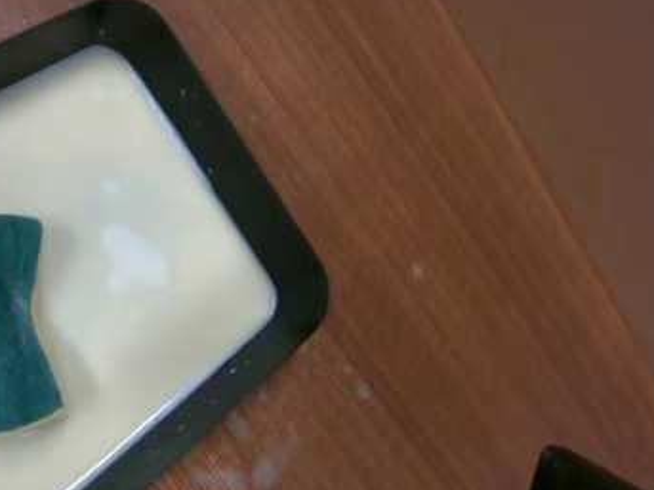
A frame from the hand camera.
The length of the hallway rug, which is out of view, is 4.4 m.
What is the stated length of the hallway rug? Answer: The stated length of the hallway rug is 4.4 m.
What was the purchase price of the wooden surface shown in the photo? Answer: The purchase price of the wooden surface cannot be determined from the photo.
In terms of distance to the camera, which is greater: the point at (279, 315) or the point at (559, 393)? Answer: the point at (559, 393)
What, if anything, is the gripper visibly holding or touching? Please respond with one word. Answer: Nothing
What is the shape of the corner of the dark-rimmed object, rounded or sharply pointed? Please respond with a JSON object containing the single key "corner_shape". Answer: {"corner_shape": "rounded"}
